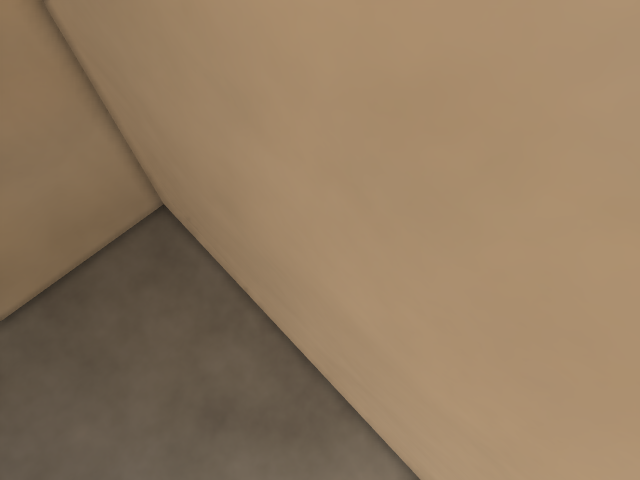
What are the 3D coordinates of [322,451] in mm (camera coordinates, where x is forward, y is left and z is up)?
(1157, -8, -642)

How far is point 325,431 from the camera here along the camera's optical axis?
117.6cm

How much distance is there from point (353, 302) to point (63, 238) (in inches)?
39.73

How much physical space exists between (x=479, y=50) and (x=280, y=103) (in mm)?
163

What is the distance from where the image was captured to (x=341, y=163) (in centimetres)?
26.8

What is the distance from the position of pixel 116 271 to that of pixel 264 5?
1.248 meters

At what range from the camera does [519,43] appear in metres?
0.130

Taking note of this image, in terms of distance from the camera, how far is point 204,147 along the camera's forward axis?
497mm

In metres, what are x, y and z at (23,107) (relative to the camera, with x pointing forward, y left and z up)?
(0.736, 0.572, 0.256)

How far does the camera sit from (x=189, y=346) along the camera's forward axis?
1210 mm

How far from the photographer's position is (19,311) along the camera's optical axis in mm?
1182

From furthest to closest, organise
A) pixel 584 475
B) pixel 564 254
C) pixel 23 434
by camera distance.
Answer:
pixel 23 434 > pixel 584 475 > pixel 564 254

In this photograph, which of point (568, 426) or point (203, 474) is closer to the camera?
point (568, 426)

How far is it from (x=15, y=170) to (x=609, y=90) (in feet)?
3.387

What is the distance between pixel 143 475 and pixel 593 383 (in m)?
1.228

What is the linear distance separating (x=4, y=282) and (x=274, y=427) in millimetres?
869

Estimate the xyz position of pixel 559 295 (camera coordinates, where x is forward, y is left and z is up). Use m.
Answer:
(0.196, -0.123, -0.028)

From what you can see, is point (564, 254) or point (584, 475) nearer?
point (564, 254)

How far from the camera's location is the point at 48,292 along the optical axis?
121.1 cm

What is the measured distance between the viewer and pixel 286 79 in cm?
24.9

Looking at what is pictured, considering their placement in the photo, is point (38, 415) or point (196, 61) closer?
point (196, 61)

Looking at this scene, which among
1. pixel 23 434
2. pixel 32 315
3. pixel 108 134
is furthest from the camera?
pixel 32 315

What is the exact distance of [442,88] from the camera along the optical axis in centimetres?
16.5
